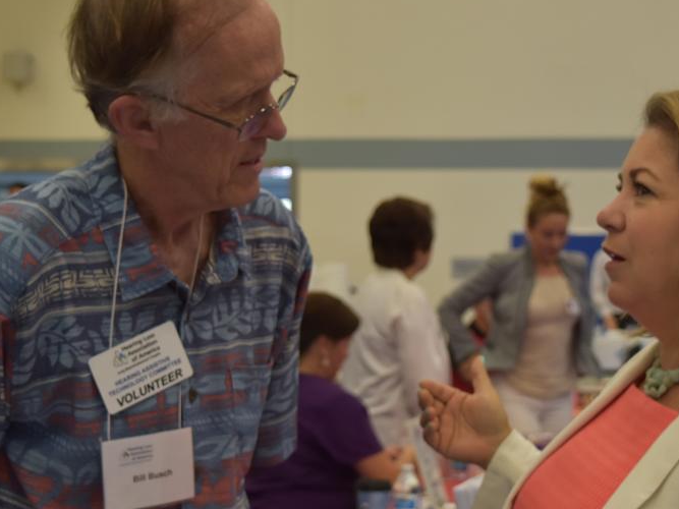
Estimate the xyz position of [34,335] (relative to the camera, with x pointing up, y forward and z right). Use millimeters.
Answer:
(-95, 1272, -359)

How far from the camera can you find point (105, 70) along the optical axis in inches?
51.5

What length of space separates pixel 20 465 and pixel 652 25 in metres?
9.36

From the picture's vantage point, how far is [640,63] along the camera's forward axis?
9731mm

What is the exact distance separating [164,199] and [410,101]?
8763mm

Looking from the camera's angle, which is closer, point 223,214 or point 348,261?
point 223,214

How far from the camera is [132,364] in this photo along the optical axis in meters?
1.32

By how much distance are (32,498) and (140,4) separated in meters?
0.60

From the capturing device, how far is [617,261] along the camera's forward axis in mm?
1397

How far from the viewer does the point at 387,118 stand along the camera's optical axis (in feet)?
32.8

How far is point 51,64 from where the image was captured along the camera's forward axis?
10.5 meters

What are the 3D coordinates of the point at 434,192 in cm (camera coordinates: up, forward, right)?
(58, 990, 89)

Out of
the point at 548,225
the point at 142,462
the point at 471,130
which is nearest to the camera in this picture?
the point at 142,462

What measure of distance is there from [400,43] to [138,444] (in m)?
9.00

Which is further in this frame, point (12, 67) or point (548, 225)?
point (12, 67)

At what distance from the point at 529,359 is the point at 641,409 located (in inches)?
126

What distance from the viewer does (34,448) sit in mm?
1314

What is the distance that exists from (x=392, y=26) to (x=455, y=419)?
862cm

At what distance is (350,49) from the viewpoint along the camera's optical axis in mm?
10046

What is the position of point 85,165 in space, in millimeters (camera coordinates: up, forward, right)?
(117, 1412, -333)

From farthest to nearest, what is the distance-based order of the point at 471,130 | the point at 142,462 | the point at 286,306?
the point at 471,130
the point at 286,306
the point at 142,462

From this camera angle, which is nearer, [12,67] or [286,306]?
[286,306]

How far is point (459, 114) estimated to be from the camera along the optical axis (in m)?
9.90
